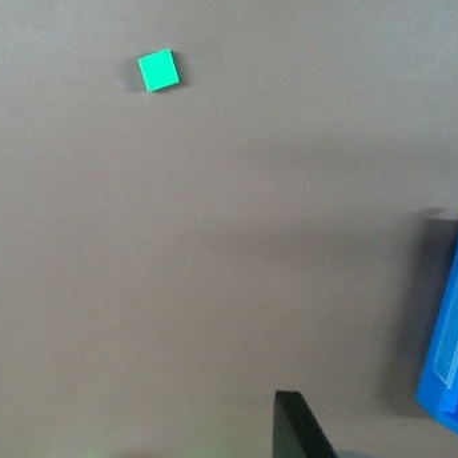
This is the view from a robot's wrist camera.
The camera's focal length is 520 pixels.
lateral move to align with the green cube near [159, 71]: right by 0.5 inches
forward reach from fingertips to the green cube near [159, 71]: 15.8 inches
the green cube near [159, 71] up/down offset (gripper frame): up by 7.7 inches
